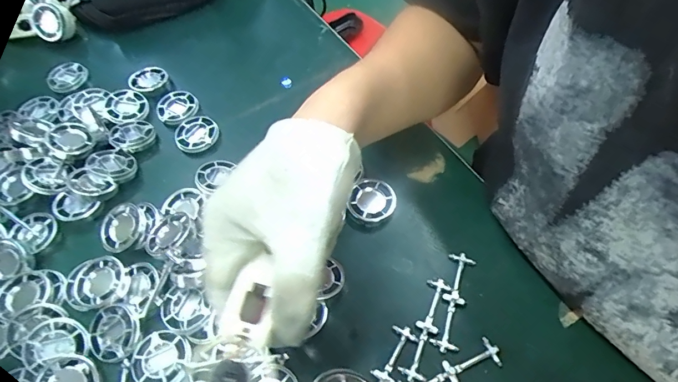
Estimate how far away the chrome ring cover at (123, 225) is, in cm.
33.3
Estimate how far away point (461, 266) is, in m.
0.303
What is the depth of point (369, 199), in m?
0.336
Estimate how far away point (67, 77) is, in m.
0.448
